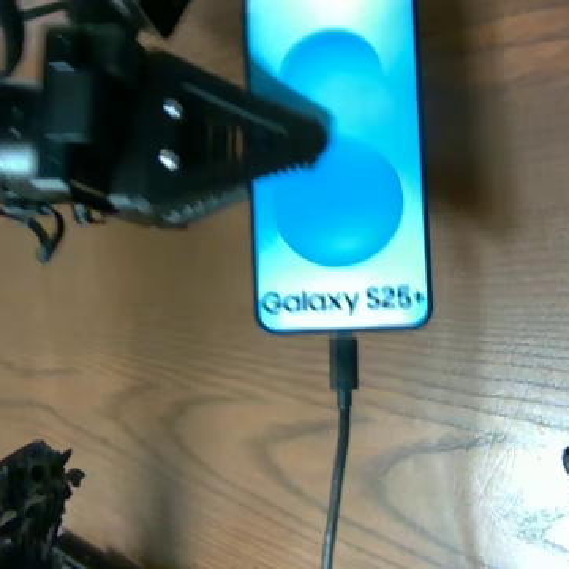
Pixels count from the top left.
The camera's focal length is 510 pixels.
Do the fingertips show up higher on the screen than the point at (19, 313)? No.
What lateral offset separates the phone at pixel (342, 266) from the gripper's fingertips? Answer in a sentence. The arm's lateral step to align the jaws with the phone at pixel (342, 266) is 0.02m right.
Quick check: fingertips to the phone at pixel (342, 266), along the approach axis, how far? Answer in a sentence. Along where the gripper points, the separation between its tips and the phone at pixel (342, 266) is 0.12m.
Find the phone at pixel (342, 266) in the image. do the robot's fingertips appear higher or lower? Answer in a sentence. In the image, the robot's fingertips appear lower than the phone at pixel (342, 266).
